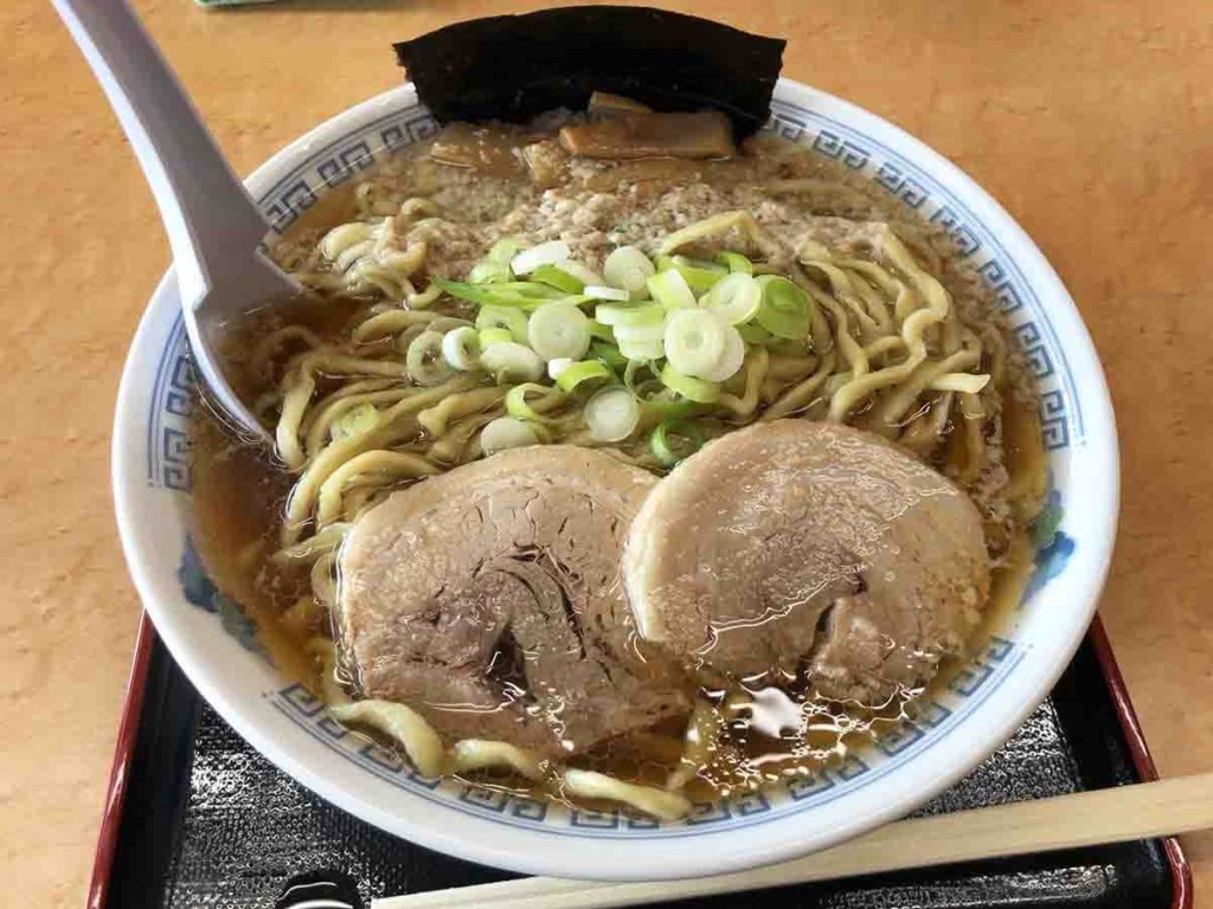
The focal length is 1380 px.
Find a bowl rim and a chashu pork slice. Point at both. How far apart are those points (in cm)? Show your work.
Bowl rim: pixel (708, 843), depth ≈ 27.5 cm
Chashu pork slice: pixel (809, 561), depth ≈ 31.1 cm
Difference across the image ≈ 5.9 cm
Depth difference = 31.1 − 27.5 = 3.6 cm
Straight-line distance = √(difference across the image² + depth difference²) = √(5.9² + 3.6²) = 6.9 cm
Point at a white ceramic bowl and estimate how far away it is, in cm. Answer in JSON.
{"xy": [724, 822], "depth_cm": 28.4}
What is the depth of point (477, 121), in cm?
39.5
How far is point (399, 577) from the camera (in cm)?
30.7
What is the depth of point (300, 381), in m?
0.350
